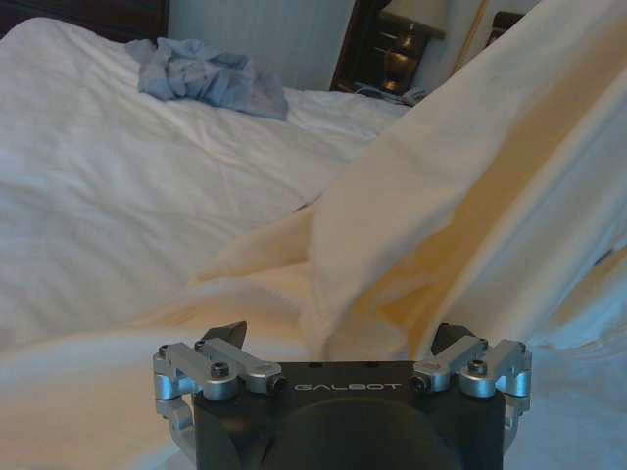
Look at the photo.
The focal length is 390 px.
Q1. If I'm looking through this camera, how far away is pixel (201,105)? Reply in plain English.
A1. Around 0.949 meters.

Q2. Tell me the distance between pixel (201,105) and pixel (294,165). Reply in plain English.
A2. approx 0.350 meters

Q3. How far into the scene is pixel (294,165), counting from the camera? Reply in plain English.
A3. About 0.774 meters.

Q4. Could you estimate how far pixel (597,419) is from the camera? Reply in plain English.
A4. 0.408 meters, roughly.

